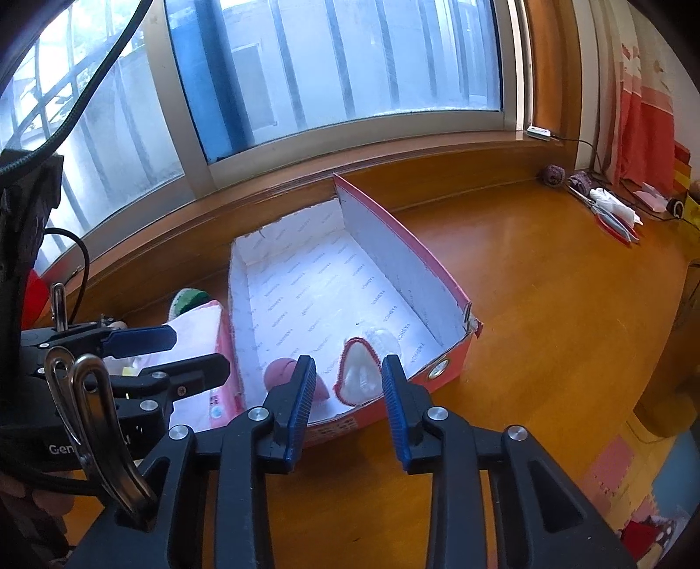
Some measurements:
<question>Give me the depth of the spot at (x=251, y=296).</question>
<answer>314mm.</answer>
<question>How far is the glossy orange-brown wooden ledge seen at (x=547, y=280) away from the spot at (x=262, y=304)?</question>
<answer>342mm.</answer>
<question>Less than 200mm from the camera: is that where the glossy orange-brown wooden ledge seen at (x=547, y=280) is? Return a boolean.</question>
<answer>False</answer>
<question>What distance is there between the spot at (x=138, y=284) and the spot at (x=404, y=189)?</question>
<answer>437mm.</answer>
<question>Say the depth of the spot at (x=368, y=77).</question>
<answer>448mm.</answer>
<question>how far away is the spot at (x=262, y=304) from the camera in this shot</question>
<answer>301mm.</answer>
